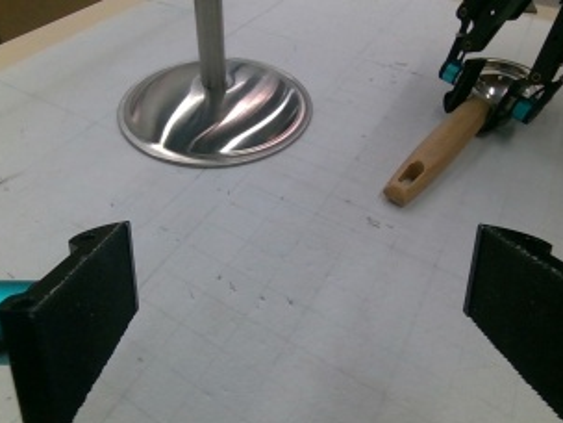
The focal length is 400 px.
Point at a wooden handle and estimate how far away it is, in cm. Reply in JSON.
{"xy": [436, 151], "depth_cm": 25.7}
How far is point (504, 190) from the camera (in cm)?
26.0
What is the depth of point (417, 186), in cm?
24.8
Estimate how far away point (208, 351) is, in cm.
18.4
